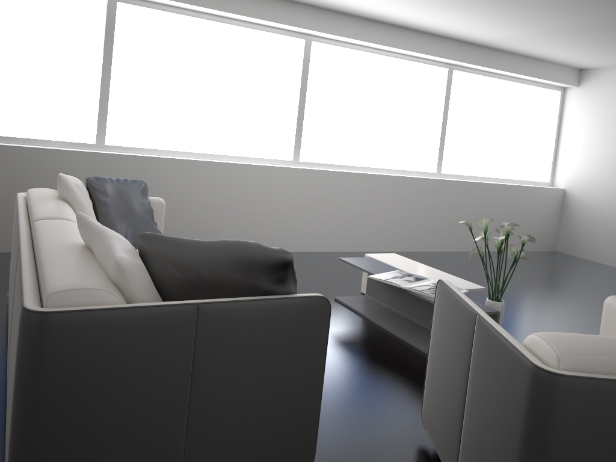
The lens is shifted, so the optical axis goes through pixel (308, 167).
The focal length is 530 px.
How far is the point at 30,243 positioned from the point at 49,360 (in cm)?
84

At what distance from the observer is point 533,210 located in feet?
23.0

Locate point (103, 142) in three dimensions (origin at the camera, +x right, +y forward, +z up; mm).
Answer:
(-1831, 4748, 220)

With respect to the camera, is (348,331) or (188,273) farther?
(348,331)

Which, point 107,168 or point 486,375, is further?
point 107,168

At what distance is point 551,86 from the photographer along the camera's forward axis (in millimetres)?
7253

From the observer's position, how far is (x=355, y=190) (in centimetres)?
574

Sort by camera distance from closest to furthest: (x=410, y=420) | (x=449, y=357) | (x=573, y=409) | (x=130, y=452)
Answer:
1. (x=573, y=409)
2. (x=130, y=452)
3. (x=449, y=357)
4. (x=410, y=420)

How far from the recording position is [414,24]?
5.61 meters

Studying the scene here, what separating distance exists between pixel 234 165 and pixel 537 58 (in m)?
4.18

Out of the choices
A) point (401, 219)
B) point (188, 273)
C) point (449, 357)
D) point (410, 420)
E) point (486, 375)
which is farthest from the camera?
point (401, 219)

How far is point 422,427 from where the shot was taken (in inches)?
88.6

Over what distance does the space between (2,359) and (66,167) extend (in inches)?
88.8

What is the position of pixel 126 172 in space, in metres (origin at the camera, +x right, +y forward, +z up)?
(-1.60, 4.66, -0.05)

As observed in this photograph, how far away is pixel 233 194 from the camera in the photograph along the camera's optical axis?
5.13 m

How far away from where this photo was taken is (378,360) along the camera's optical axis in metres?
2.91

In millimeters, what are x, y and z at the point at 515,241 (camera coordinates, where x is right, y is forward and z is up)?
(2717, 6923, -968)

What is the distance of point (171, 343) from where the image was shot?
1499 millimetres

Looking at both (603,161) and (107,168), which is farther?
(603,161)

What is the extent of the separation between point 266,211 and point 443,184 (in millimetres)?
2260

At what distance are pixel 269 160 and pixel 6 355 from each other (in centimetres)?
329

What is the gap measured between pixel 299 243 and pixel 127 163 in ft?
6.26

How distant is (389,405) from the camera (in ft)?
7.91
